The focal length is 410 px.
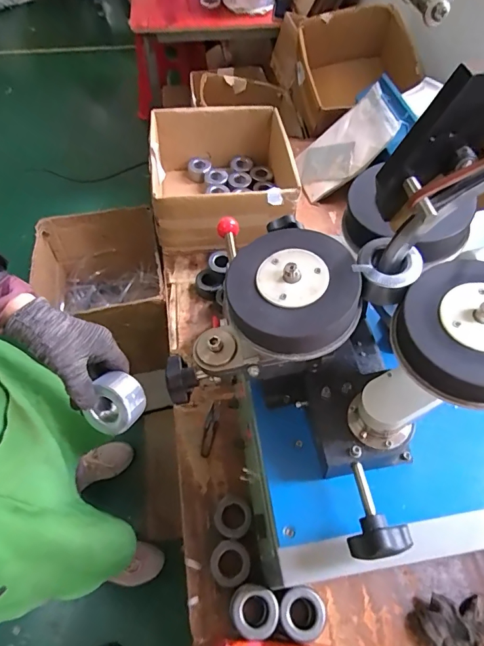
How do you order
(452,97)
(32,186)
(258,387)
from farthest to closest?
(32,186) > (258,387) > (452,97)

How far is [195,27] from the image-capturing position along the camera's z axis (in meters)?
1.55

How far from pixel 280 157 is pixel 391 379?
752mm

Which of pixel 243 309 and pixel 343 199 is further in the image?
pixel 343 199

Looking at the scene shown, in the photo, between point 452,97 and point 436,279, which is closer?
point 452,97

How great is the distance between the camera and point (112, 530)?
27.95 inches

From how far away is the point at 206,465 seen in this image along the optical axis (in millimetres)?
710

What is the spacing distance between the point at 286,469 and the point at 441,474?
0.623ft

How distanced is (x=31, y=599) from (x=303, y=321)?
20.42 inches

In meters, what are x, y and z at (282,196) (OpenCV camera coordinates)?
(0.084, -0.262, 0.845)

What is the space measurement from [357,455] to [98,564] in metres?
0.48

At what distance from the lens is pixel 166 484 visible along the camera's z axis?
1.27 metres

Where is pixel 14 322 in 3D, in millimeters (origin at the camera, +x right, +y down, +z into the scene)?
(-227, 0, 406)

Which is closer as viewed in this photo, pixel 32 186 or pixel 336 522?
pixel 336 522

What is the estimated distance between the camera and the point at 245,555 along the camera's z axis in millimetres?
610

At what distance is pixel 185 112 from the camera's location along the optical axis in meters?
1.03

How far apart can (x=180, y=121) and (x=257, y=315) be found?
33.60 inches

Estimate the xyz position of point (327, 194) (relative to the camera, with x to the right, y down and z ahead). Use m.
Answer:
(0.223, -0.334, 1.062)

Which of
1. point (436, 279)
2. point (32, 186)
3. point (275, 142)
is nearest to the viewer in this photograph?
point (436, 279)

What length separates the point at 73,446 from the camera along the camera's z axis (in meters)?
0.80

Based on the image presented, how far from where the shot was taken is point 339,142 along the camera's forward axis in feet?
3.57

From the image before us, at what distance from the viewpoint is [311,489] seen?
51.3cm

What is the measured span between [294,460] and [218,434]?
22.7 cm
